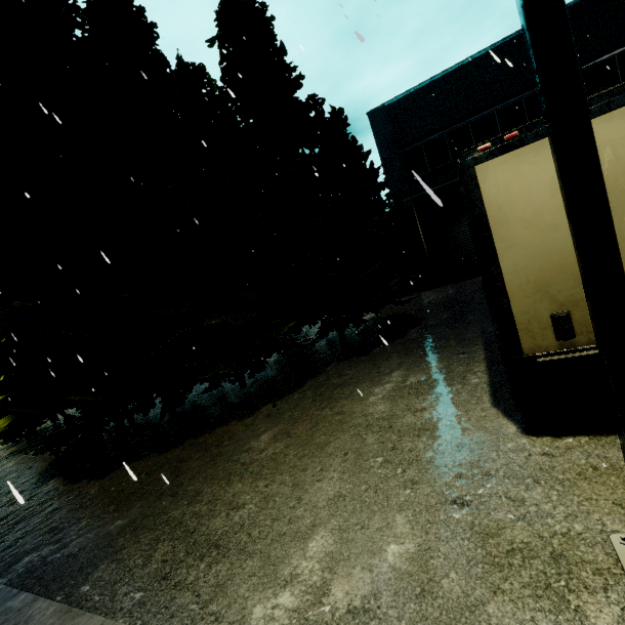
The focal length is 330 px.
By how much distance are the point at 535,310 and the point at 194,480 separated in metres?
6.06

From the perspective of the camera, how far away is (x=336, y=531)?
3752 millimetres

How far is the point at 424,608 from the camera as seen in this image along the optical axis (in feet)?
8.76

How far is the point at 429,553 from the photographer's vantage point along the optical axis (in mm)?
3106

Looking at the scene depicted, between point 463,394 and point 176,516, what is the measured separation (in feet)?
16.7

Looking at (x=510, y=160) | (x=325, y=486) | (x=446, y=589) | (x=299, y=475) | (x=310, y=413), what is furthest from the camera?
(x=310, y=413)

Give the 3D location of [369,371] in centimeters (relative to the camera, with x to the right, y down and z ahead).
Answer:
(150, 155, 857)

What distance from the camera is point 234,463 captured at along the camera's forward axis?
241 inches

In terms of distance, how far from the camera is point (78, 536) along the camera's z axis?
5.47 m

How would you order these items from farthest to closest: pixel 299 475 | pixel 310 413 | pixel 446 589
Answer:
pixel 310 413
pixel 299 475
pixel 446 589

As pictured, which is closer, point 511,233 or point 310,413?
point 511,233

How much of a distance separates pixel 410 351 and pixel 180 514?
6.46m

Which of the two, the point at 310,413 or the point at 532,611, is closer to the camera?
the point at 532,611

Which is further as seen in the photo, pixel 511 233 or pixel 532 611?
pixel 511 233

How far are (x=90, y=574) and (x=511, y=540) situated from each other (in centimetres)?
519

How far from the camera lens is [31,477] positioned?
9148 millimetres

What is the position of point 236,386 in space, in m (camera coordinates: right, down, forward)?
(-2.65, 2.59, 11.48)

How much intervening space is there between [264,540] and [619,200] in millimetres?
5327

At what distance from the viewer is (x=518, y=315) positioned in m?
3.75

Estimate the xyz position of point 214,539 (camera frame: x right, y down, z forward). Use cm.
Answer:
(-127, 295, 430)

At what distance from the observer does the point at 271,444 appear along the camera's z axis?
6392 mm

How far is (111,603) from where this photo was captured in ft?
12.6

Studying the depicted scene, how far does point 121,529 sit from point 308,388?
4788 mm
